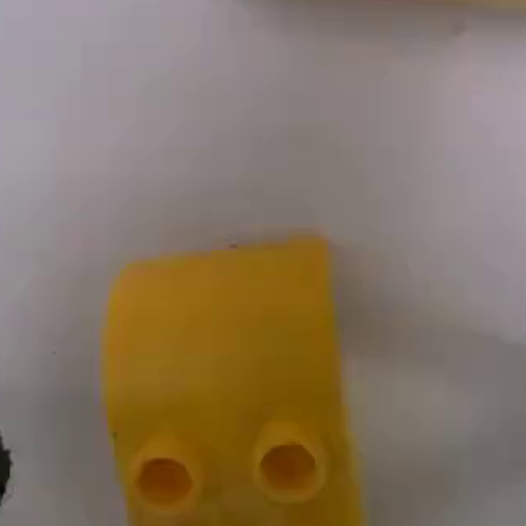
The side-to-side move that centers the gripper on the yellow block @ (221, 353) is 0.01 m left.
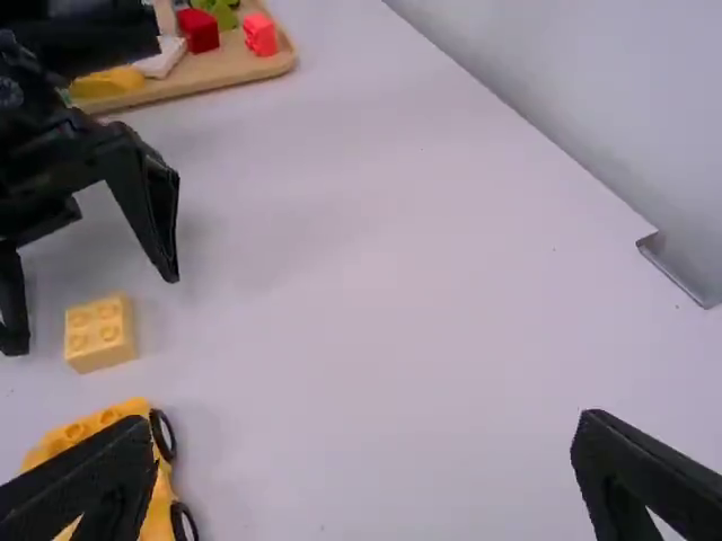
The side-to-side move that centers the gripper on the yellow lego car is 0.08 m left.
